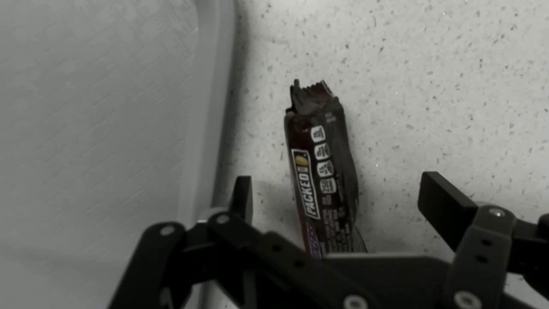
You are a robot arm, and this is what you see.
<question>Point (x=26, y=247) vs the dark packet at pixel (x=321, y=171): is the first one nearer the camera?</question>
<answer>no</answer>
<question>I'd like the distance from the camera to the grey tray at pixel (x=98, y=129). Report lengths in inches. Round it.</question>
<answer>7</answer>
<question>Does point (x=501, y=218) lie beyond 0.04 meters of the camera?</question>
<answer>yes</answer>
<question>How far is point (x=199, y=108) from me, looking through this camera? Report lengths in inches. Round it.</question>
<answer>6</answer>
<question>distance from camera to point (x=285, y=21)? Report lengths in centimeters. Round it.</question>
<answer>16</answer>
